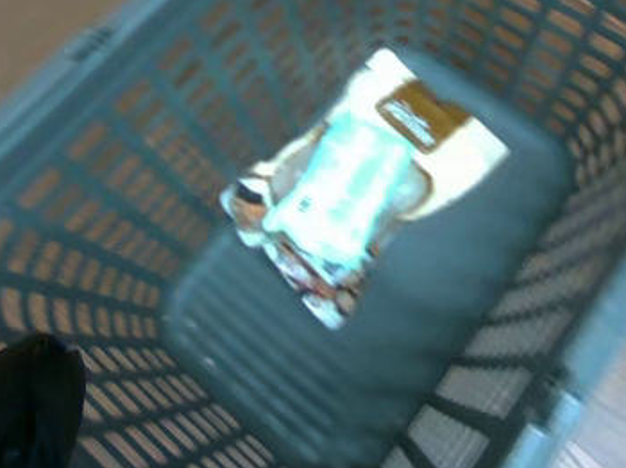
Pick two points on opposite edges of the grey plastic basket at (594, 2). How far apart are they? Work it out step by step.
Physical size ≈ 30.1 cm
Edges: (109, 16), (619, 343)
Size in pixels = √((619 − 109)² + (343 − 16)²) = 606 px
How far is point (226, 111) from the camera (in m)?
0.433
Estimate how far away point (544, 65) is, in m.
0.471
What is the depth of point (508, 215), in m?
0.514
